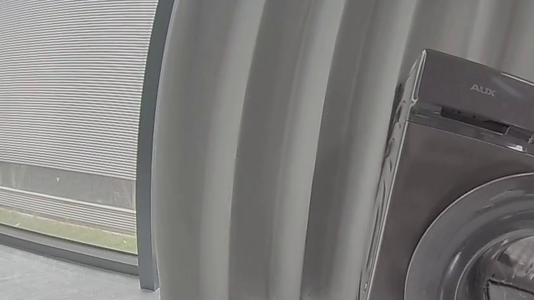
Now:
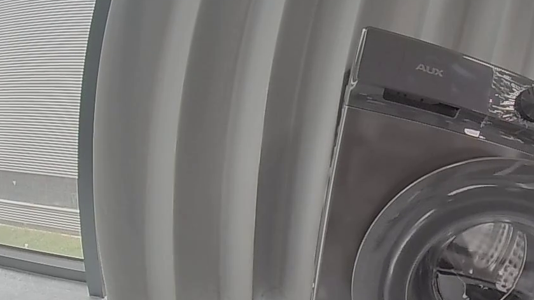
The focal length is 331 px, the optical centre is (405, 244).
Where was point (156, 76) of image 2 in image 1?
[217, 85]
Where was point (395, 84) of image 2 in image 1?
[451, 103]
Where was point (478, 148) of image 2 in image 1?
[525, 163]
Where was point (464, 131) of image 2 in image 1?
[512, 146]
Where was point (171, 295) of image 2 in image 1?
[223, 291]
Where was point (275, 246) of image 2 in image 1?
[324, 249]
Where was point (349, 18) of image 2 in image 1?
[401, 35]
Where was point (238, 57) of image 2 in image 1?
[295, 70]
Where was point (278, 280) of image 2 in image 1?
[325, 281]
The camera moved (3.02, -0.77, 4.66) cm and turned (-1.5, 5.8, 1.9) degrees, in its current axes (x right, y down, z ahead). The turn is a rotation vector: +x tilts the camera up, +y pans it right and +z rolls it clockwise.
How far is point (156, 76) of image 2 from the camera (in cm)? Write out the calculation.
In image 1: (217, 85)
Lens distortion: too large to triangulate
Depth ≈ 67.1 cm
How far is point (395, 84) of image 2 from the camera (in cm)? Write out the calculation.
In image 1: (451, 103)
Lens distortion: too large to triangulate
Depth ≈ 45.3 cm
